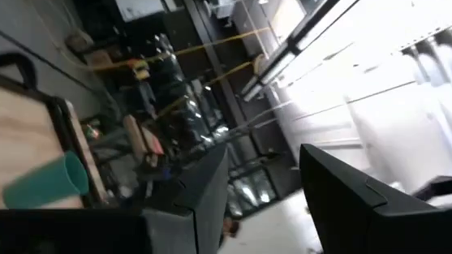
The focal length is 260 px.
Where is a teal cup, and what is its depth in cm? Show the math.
Position in the image: (56, 181)
Edges: (39, 167), (49, 202)
Size in the image = √((49 − 39)² + (202 − 167)²) = 36 px
Actual size ≈ 6.0 cm
Depth = focal length × actual size ÷ size in the image = 260 × 6.0 ÷ 36 = 43.3 cm
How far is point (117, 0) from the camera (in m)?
4.492
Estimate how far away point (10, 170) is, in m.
0.462
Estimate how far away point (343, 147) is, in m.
3.473
